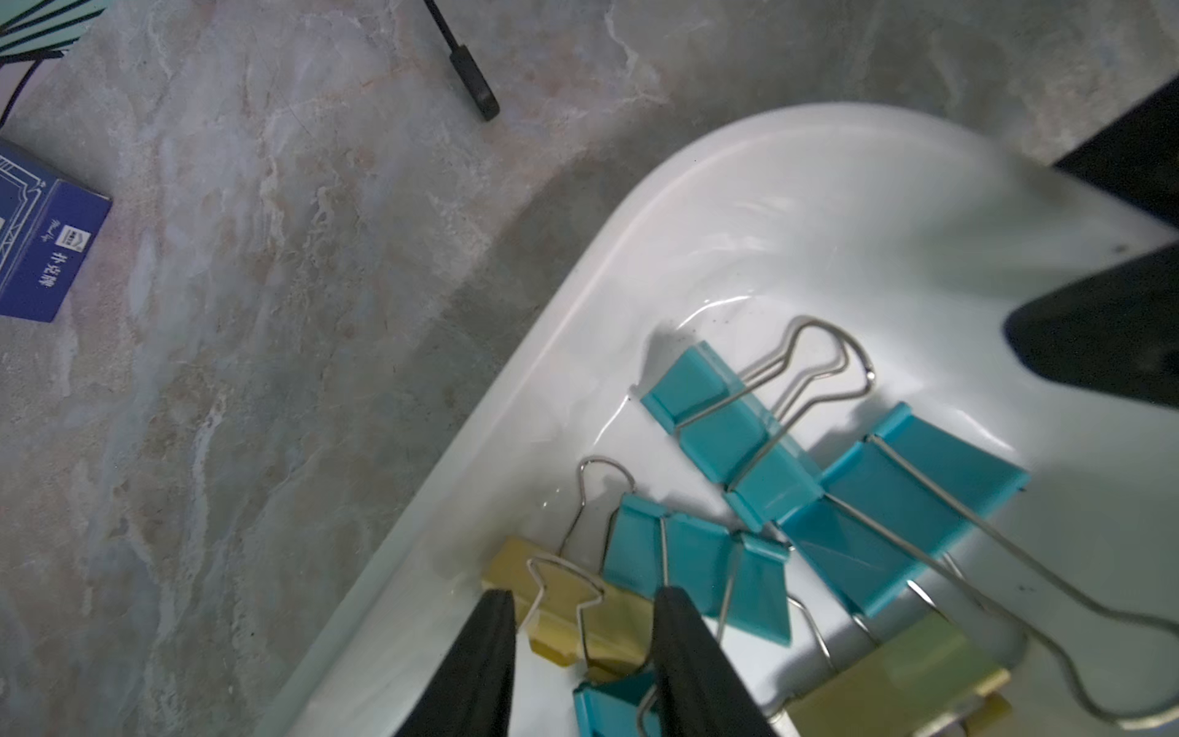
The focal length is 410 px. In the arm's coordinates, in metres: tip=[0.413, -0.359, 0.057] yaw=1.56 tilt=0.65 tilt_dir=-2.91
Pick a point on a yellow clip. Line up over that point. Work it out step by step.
Yellow clip: pixel (619, 618)
Spot straight below the gripper: (599, 571)
Gap right in the picture ≈ 0.005 m
Gap up in the picture ≈ -0.012 m
Picture right, in the arm's axes = (cos(yaw), sin(yaw)) = (cos(1.56), sin(1.56)) = (0.011, 1.000)
Picture up, in the arm's axes = (-sin(yaw), cos(yaw)) = (-1.000, 0.011)
Move = gap right × picture right + gap up × picture up = 0.005 × (0.011, 1.000) + (-0.012) × (-1.000, 0.011) = (0.012, 0.005) m
Goal = tip + move = (0.413, -0.359) + (0.012, 0.005) = (0.425, -0.354) m
Length of the move = √(0.012² + 0.005²) = 0.013 m
Lined up already (within 0.02 m)? 0.013 < 0.02, so yes
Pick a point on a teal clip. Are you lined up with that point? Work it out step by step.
Teal clip: pixel (710, 556)
Spot straight below the gripper: (599, 571)
Gap right in the picture ≈ 0.032 m
Gap up in the picture ≈ 0.004 m
Picture right, in the arm's axes = (cos(yaw), sin(yaw)) = (cos(1.56), sin(1.56)) = (0.011, 1.000)
Picture up, in the arm's axes = (-sin(yaw), cos(yaw)) = (-1.000, 0.011)
Move = gap right × picture right + gap up × picture up = 0.032 × (0.011, 1.000) + 0.004 × (-1.000, 0.011) = (-0.004, 0.032) m
Goal = tip + move = (0.413, -0.359) + (-0.004, 0.032) = (0.409, -0.327) m
Length of the move = √((-0.004)² + 0.032²) = 0.032 m
Lined up (within 0.02 m)? 0.032 ≥ 0.02, so no
